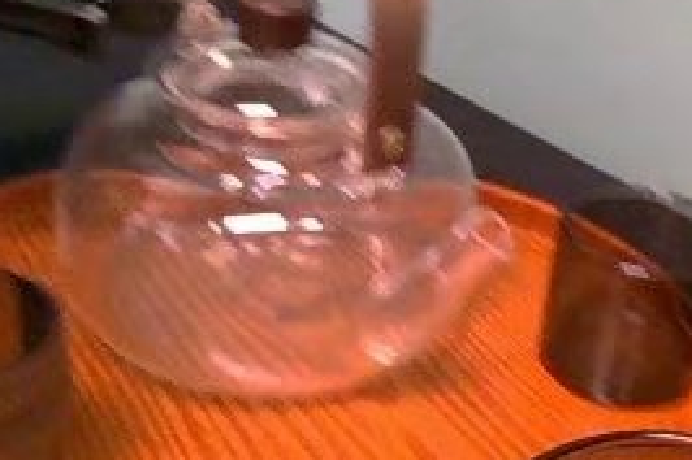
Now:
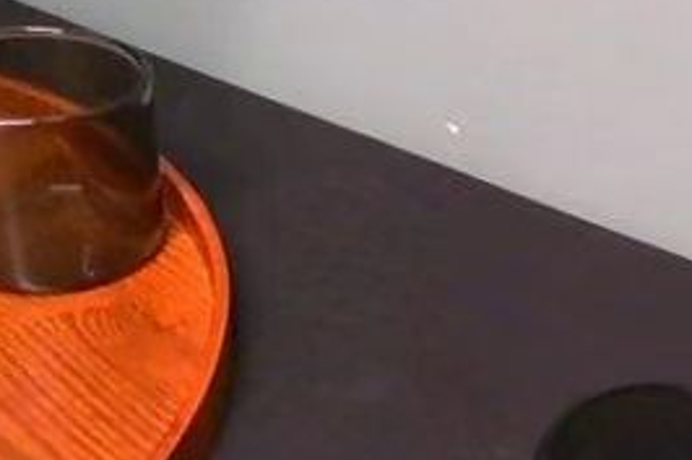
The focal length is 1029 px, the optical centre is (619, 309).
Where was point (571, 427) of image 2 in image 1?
out of view
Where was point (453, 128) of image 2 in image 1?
out of view
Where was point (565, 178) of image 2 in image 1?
out of view
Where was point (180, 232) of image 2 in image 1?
out of view
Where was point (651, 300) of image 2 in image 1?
out of view
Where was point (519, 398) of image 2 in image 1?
out of view
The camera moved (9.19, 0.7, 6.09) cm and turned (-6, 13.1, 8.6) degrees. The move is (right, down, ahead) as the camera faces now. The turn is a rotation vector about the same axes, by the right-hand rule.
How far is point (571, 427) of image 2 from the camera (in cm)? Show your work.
In image 1: out of view, so can't triangulate
Depth by eye ≈ 22.5 cm
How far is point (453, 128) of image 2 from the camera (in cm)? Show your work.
In image 1: out of view, so can't triangulate
Depth by eye ≈ 42.9 cm
